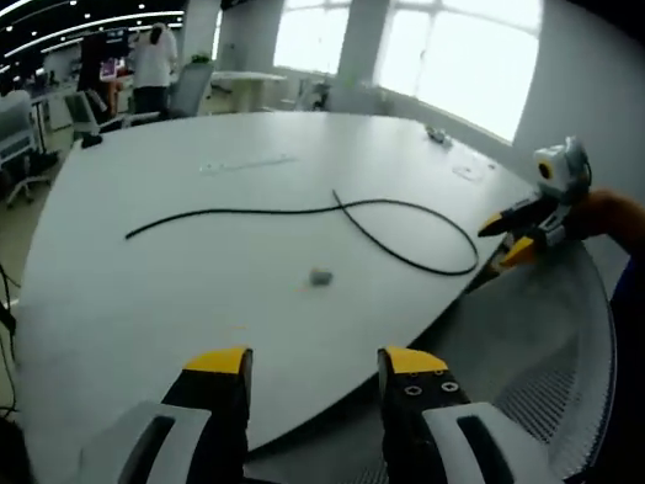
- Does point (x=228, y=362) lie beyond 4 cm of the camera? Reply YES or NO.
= YES
